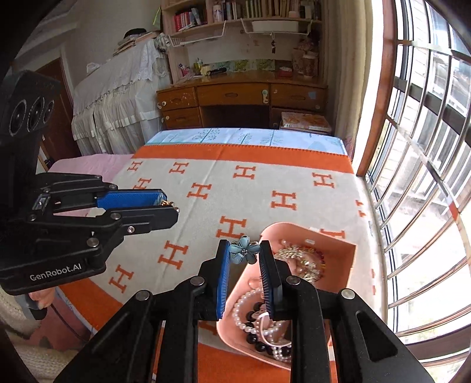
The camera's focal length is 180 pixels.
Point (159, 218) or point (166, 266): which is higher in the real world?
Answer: point (159, 218)
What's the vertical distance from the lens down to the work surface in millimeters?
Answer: 256
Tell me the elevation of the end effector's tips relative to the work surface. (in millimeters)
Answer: 136
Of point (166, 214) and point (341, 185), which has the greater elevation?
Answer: point (166, 214)
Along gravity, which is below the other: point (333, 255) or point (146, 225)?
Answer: point (333, 255)
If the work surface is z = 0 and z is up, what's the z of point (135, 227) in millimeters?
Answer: 177
